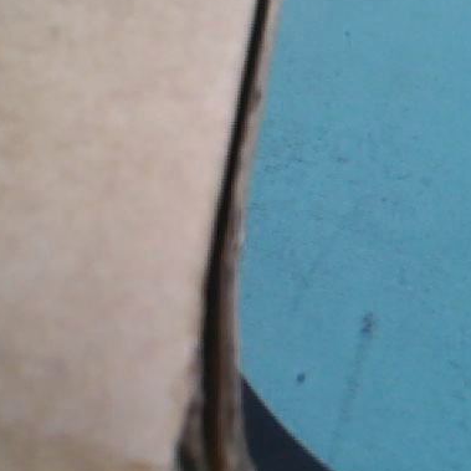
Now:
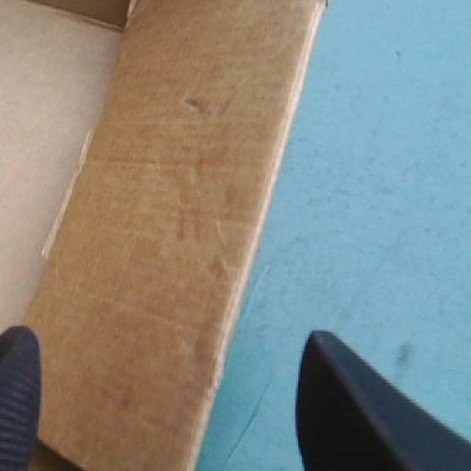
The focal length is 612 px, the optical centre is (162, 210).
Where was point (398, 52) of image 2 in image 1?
[347, 32]
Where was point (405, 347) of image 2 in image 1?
[368, 317]
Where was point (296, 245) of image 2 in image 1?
[252, 211]
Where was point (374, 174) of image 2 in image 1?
[329, 144]
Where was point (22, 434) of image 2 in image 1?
on the gripper
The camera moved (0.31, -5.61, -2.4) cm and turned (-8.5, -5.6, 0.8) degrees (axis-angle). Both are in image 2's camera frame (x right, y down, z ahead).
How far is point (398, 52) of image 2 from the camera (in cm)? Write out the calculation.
Same point in image 1: (347, 32)
Lens distortion: small
Without the rotation = (347, 32) rotated by (8.5, 5.6, -0.8) degrees = (424, -84)
Disparity in y = -84 - 52 = -136 px
Pixels from centre = -84 - 210 = -294 px
Depth = (focal length * move down - pixels from centre * move ahead) / disparity = (612 * (-5.61) - (-294) * (-2.4)) / (-136) = (-3433.32 - 705.6) / (-136) = -4138.92 / (-136) = 30.4 cm
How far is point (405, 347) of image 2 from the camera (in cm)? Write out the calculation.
Same point in image 1: (368, 317)
Lens distortion: small
Without the rotation = (368, 317) rotated by (8.5, 5.6, -0.8) degrees = (434, 224)
Disparity in y = 224 - 347 = -123 px
Pixels from centre = 224 - 210 = 14 px
Depth = (focal length * move down - pixels from centre * move ahead) / disparity = (612 * (-5.61) - 14 * (-2.4)) / (-123) = (-3433.32 - (-33.6)) / (-123) = -3399.72 / (-123) = 27.6 cm
